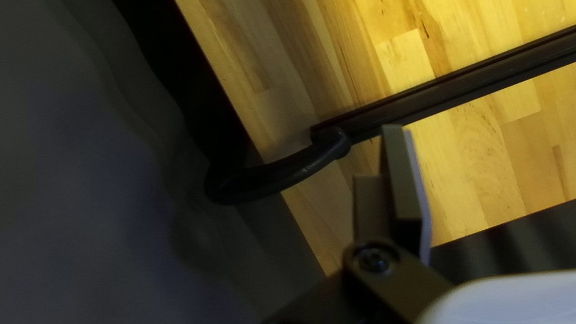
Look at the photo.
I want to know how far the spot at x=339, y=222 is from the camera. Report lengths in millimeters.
About 513 millimeters.
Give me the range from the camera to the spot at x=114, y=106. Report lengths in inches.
About 19.3 inches.
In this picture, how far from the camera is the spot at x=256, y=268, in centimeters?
About 55.1 centimeters.
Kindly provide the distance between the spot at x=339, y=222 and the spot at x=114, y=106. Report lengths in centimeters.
About 21.1 centimeters.
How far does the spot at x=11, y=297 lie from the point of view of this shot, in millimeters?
About 340 millimeters.
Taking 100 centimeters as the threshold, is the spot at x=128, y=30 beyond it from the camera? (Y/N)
N.
